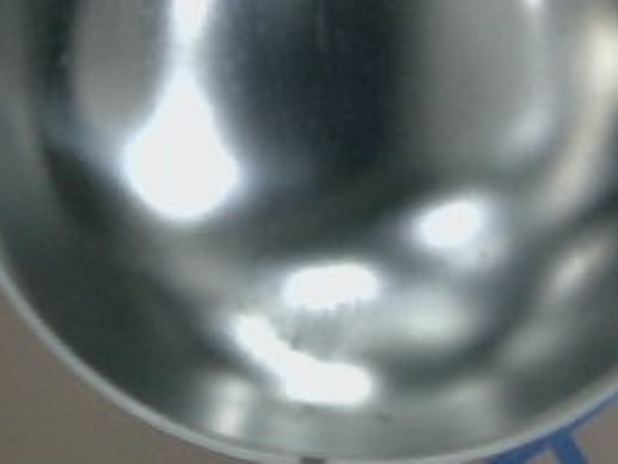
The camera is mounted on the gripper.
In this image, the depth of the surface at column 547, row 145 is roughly 10.7 cm.
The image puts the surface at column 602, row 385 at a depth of 10.1 cm.
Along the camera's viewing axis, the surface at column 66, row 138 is 10.6 cm out.
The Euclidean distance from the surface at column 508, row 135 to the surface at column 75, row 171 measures 4.2 cm.
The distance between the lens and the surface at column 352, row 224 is 10.5 cm.
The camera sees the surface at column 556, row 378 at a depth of 10.1 cm.
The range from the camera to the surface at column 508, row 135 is 10.7 cm.
